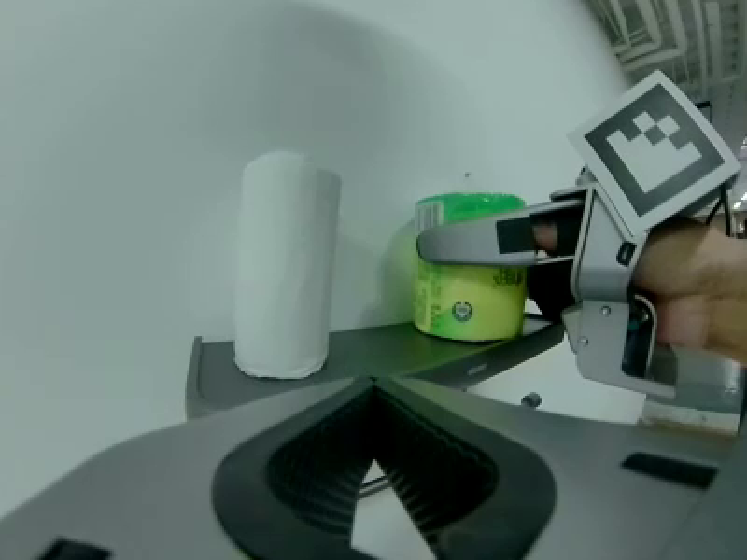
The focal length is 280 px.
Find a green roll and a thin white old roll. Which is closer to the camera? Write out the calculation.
Green roll: at (475, 305), depth ≈ 18.0 cm
Thin white old roll: at (288, 198), depth ≈ 12.4 cm
Compare the depths: 12.4 < 18.0
Closer to the camera: thin white old roll
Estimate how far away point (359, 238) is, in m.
0.22
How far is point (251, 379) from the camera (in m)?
0.12
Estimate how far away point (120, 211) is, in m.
0.14
